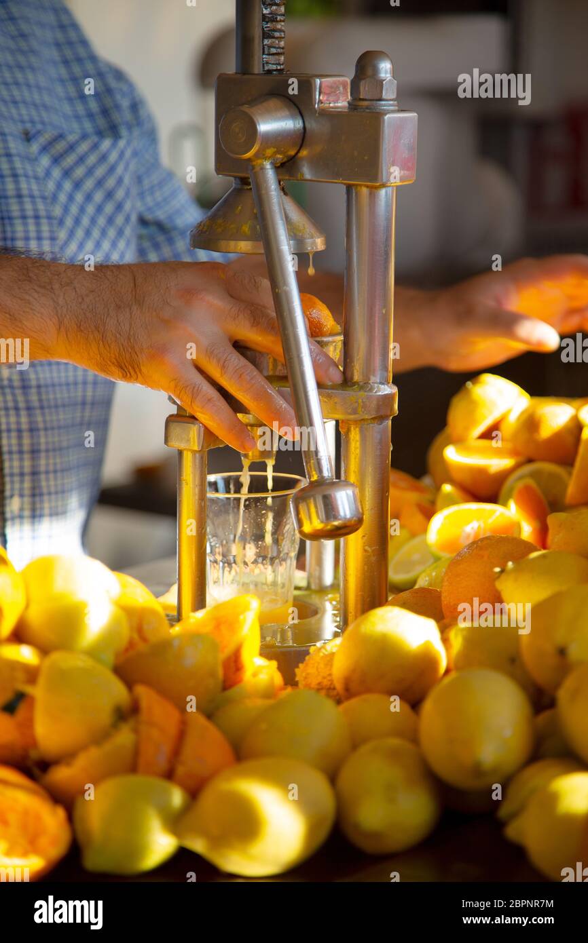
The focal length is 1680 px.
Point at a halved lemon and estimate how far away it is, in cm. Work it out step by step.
Location: (468, 526)
Endpoints: (407, 544), (513, 515)
Size in pixels = √((513 - 407)² + (544 - 515)²) = 110 px
Physical size ≈ 8.7 cm
Depth = focal length × physical size / size in pixels = 1680 × 8.7 / 110 = 132.9 cm
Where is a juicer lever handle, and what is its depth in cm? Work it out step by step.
Location: (321, 490)
Endpoints: (261, 164), (332, 537)
Size in pixels = √((332 - 261)² + (537 - 164)²) = 380 px
Physical size ≈ 22.8 cm
Depth = focal length × physical size / size in pixels = 1680 × 22.8 / 380 = 100.8 cm
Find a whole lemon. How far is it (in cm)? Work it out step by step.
Location: (259, 817)
Endpoints: (180, 841), (333, 794)
Size in pixels = √((333 - 180)² + (841 - 794)²) = 160 px
Physical size ≈ 8.6 cm
Depth = focal length × physical size / size in pixels = 1680 × 8.6 / 160 = 90.3 cm
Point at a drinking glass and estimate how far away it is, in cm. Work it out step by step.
Location: (252, 539)
Endpoints: (246, 469), (263, 621)
Size in pixels = √((263 - 246)² + (621 - 469)²) = 153 px
Physical size ≈ 12.0 cm
Depth = focal length × physical size / size in pixels = 1680 × 12.0 / 153 = 131.8 cm
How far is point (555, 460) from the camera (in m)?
1.397
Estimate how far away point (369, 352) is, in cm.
112.2
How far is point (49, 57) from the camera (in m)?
1.953
